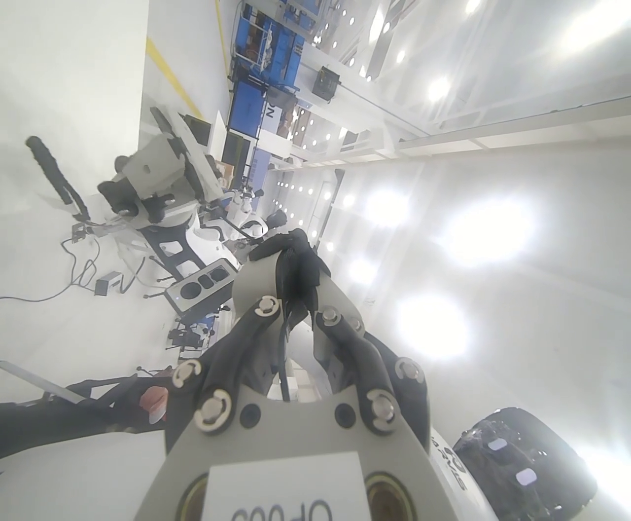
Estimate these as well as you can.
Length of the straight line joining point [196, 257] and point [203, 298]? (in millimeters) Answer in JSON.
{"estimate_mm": 70}
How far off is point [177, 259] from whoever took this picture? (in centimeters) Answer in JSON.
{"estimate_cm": 25.2}
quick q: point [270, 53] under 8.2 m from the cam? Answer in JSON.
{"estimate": true}
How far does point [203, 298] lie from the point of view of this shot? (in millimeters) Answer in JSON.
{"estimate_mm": 209}
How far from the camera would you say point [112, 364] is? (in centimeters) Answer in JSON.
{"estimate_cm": 224.6}
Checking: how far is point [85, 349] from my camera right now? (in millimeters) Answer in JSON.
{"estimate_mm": 1717}
